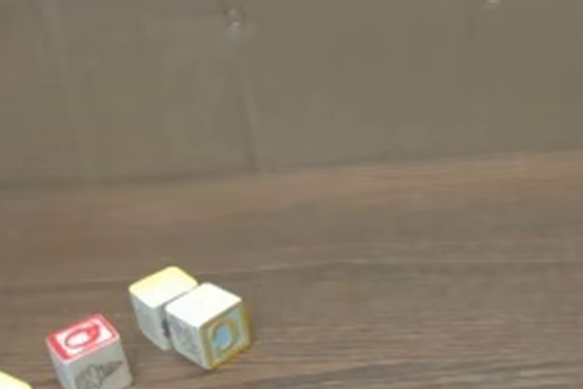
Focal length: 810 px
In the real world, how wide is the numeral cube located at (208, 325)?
3.9 centimeters
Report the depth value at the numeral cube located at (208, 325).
41.2 centimeters
